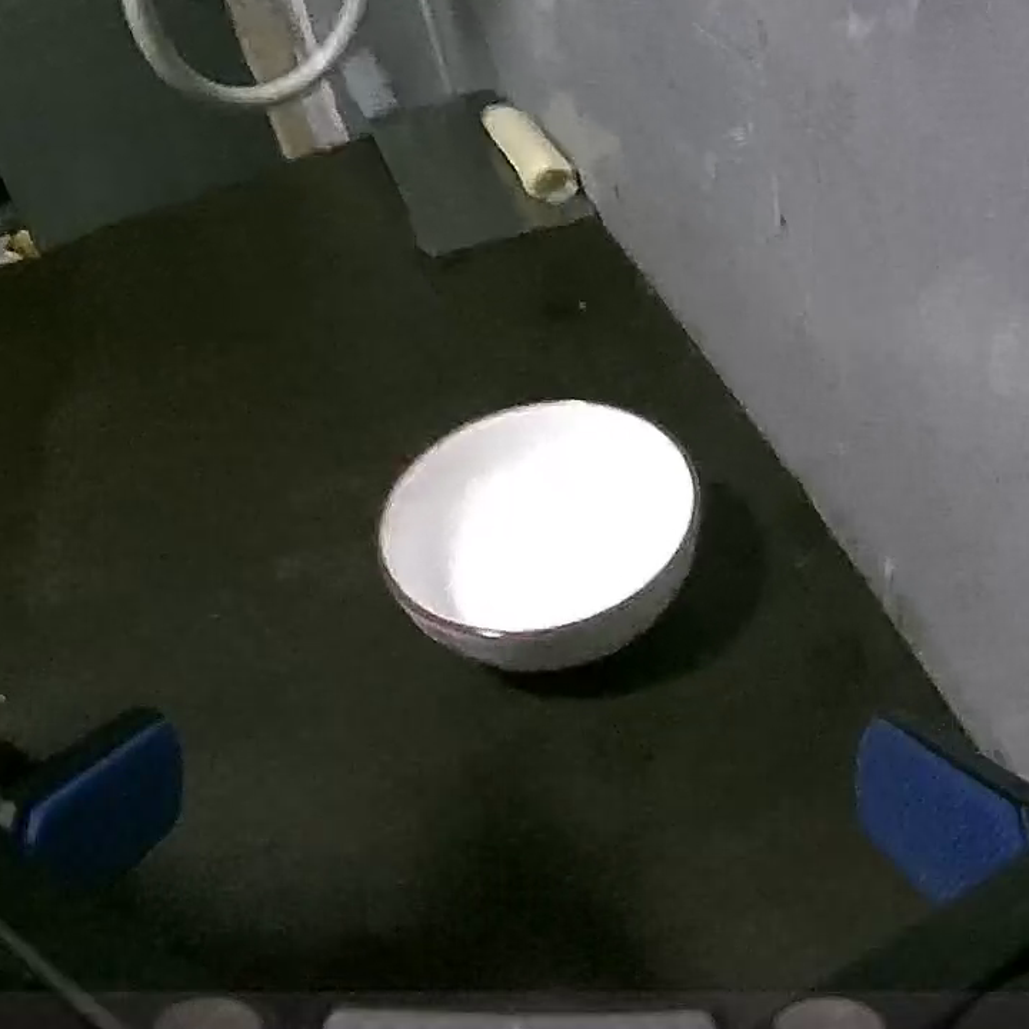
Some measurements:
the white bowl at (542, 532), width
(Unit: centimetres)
approximately 8.6 centimetres
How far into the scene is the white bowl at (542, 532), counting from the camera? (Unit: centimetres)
approximately 29.0 centimetres
